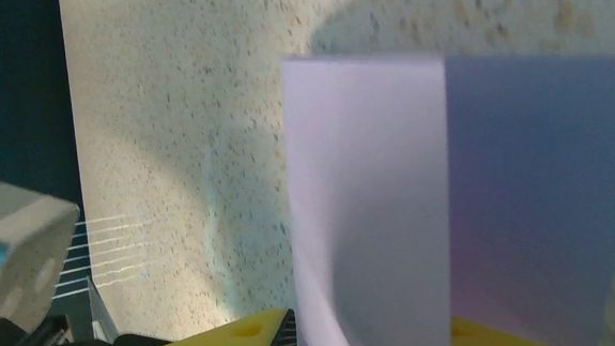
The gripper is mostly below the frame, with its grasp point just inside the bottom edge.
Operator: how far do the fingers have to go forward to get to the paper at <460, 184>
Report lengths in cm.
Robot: 2
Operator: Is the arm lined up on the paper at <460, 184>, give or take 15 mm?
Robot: no
